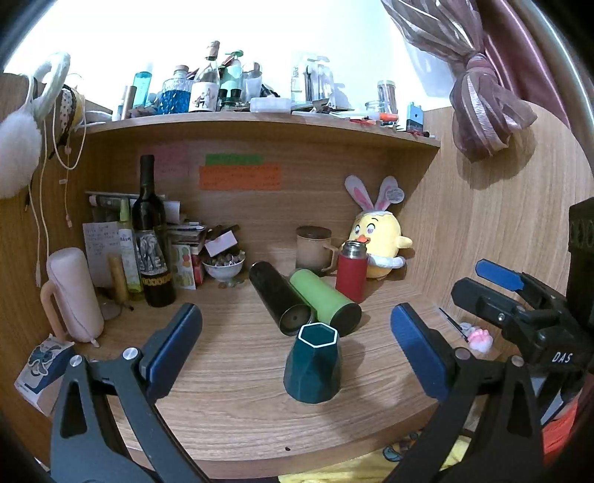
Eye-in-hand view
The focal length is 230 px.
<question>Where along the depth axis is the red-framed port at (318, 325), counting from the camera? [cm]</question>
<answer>red-framed port not found</answer>
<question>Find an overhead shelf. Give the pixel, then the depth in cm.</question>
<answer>(260, 121), 33.1 centimeters</answer>
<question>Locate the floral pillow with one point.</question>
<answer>floral pillow not visible</answer>
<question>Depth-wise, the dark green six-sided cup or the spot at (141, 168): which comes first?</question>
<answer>the dark green six-sided cup</answer>
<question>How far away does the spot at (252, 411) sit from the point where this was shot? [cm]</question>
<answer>21.6 centimeters</answer>
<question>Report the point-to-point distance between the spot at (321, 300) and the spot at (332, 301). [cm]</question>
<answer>2.3 centimeters</answer>
